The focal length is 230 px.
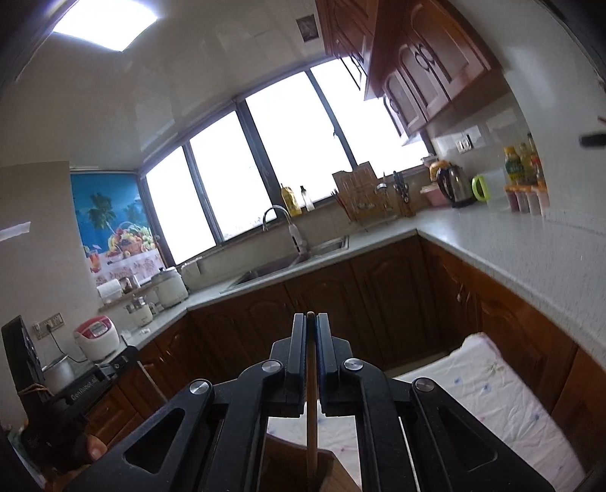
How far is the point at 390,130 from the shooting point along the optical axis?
4.777ft

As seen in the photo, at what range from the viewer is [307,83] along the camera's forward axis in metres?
1.44

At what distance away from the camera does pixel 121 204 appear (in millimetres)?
1504

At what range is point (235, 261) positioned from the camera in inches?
68.73

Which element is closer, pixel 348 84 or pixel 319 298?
pixel 319 298

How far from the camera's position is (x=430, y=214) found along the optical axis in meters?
1.03

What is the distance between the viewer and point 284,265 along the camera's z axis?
145.1 cm

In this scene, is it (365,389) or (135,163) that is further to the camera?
(135,163)

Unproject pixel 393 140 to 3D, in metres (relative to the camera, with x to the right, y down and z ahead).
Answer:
(0.630, -0.872, 1.469)

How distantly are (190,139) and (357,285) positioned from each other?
1.83m

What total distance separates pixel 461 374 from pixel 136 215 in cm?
233.1

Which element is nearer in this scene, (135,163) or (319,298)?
(319,298)

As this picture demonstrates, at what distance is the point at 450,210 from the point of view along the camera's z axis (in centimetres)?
95.5

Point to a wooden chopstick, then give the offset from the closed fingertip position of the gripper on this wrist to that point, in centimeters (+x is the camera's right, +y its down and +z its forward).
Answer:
(311,428), offset (0.1, 4.4, -4.0)

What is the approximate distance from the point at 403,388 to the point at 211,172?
200.9 cm

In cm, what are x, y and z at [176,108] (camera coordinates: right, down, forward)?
(-99.5, -114.1, 128.1)

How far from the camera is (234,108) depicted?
1.55m

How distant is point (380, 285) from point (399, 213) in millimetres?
538
